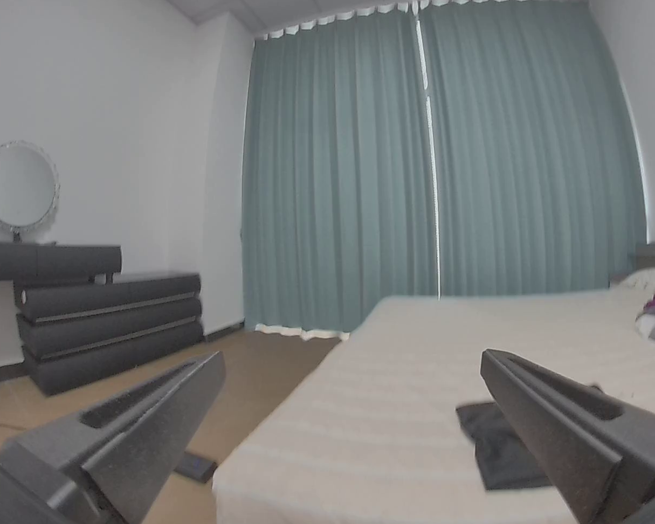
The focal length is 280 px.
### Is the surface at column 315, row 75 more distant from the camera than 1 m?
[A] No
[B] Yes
B

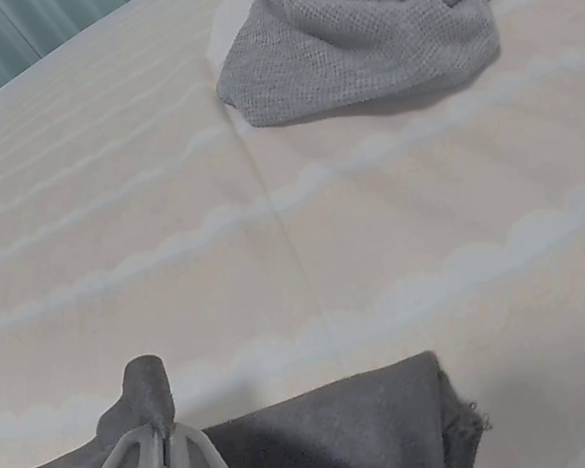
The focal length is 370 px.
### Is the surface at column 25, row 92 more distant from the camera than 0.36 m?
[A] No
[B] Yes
B

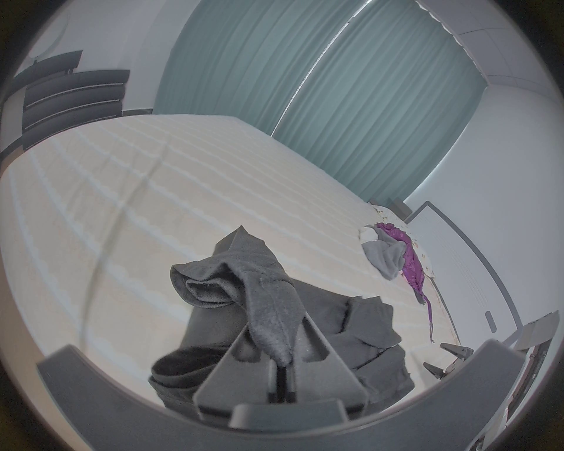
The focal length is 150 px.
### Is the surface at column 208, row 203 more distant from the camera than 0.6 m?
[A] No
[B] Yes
A

